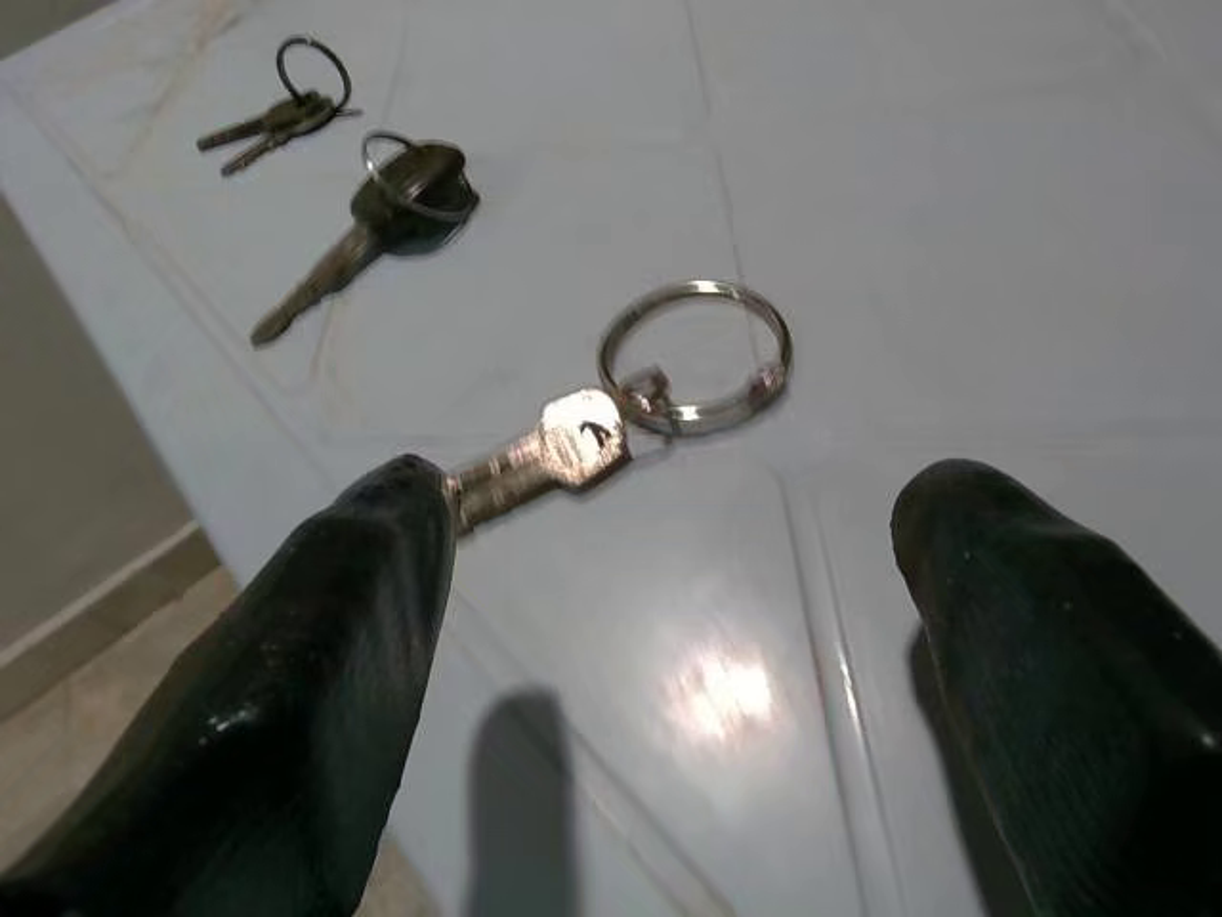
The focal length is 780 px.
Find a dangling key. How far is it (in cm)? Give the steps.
Location: (426, 172)
Edges: (253, 342), (465, 160)
Size in the image = √((465 - 253)² + (342 - 160)²) = 279 px
Real size ≈ 7.6 cm
Distance = focal length × real size / size in the image = 780 × 7.6 / 279 = 21.2 cm
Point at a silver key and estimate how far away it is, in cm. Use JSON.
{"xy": [575, 447], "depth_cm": 16.1}
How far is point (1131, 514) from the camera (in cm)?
13.0
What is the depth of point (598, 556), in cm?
14.7
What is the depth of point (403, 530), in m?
0.082
